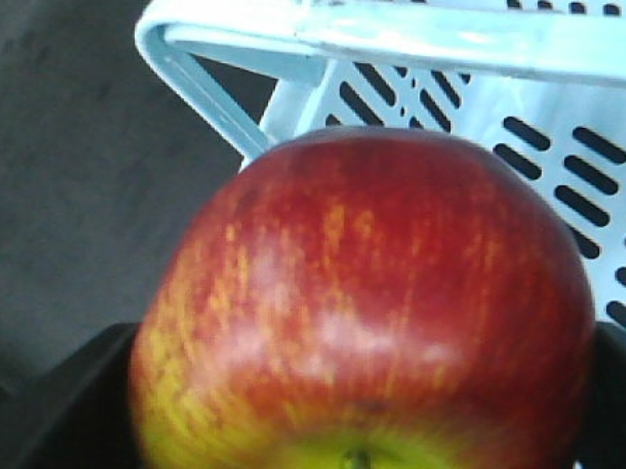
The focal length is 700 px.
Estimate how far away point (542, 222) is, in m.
0.11
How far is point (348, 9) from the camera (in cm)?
16.5
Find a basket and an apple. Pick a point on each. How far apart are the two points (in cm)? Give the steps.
Basket: at (614, 49), depth ≈ 14.4 cm
Apple: at (361, 358), depth ≈ 8.9 cm
Difference across the image ≈ 7.3 cm
Depth difference = 14.4 - 8.9 = 5.5 cm
Distance = √(difference across the image² + depth difference²) = √(7.3² + 5.5²) = 9.1 cm
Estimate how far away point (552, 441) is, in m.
0.10
